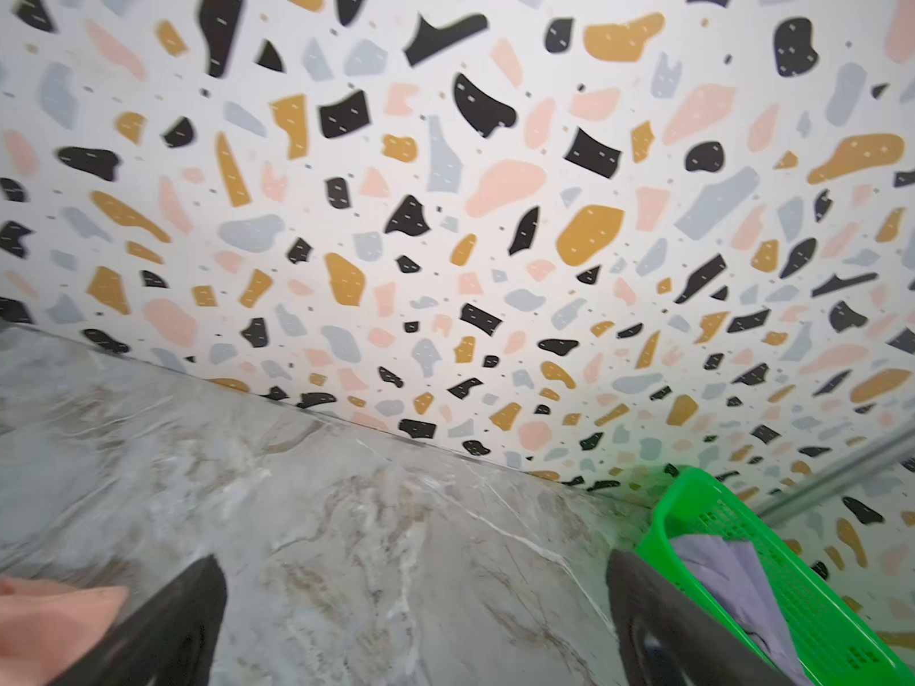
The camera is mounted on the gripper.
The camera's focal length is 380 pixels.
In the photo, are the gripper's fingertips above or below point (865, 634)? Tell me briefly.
In the photo, the gripper's fingertips are above point (865, 634).
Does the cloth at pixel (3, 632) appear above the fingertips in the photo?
No.
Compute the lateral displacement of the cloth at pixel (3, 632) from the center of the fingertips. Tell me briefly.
Around 25.9 cm left.
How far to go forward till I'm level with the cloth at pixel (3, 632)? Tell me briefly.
The cloth at pixel (3, 632): 8.5 cm.
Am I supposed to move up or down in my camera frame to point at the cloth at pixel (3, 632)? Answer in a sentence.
It has to go down to point at the cloth at pixel (3, 632).
